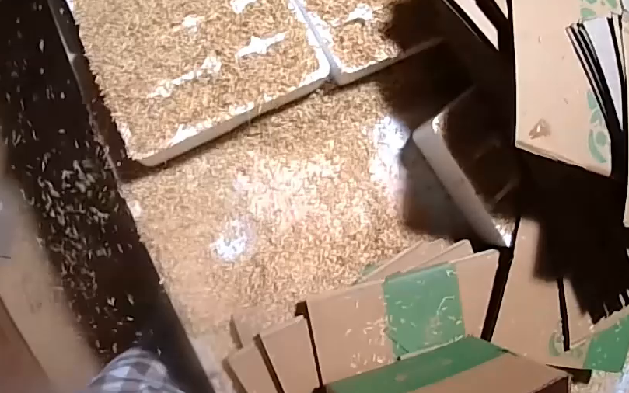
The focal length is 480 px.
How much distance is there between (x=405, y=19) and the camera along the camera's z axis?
1.780ft

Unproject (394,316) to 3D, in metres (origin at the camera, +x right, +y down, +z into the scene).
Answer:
(0.093, 0.135, 0.528)

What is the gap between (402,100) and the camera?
2.028 feet

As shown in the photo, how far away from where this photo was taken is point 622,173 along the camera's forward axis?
0.433 m

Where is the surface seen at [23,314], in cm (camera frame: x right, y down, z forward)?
(-82.7, 33.9, 115.5)

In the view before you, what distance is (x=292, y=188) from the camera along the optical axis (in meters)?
0.580

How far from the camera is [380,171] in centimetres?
59.9

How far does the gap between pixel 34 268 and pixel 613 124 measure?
1363 millimetres

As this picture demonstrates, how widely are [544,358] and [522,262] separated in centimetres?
14.1

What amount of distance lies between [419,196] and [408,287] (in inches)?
5.12

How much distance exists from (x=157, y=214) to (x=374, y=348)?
0.297 meters

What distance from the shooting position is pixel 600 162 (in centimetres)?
43.8

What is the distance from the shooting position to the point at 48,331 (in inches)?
46.43

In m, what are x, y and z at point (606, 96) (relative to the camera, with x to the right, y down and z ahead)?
(0.317, -0.109, 0.435)

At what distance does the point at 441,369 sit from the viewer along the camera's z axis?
0.467m

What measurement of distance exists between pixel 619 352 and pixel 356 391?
1.405 ft

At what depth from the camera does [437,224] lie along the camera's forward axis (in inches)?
23.92
